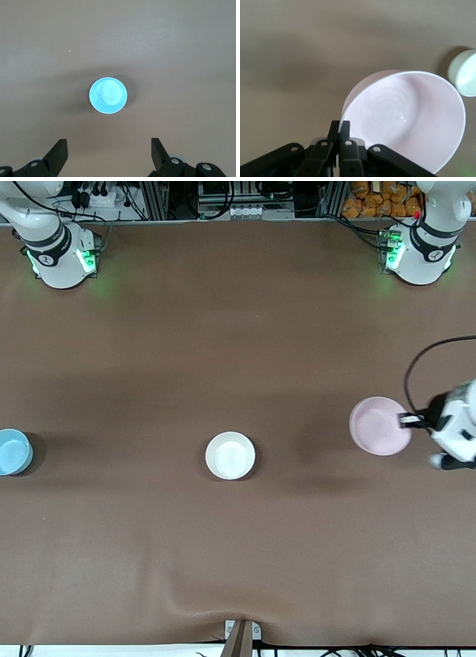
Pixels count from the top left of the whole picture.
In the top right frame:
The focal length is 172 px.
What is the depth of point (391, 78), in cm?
18.9
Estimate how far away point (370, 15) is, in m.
0.339
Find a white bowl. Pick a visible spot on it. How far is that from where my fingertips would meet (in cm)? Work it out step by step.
Where the fingertips would meet: at (340, 137), depth ≈ 16.4 cm
White bowl: at (472, 72), depth ≈ 42.4 cm
Forward = object depth - fingertip depth = 42.4 - 16.4 = 26.0 cm
Right of the fingertips ≈ 31.2 cm
Down from the fingertips ≈ -6.2 cm
Straight-line distance = √(forward² + right² + down²) = √(26.0² + 31.2² + (-6.2)²) = 41.1 cm
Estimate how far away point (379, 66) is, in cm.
38.4
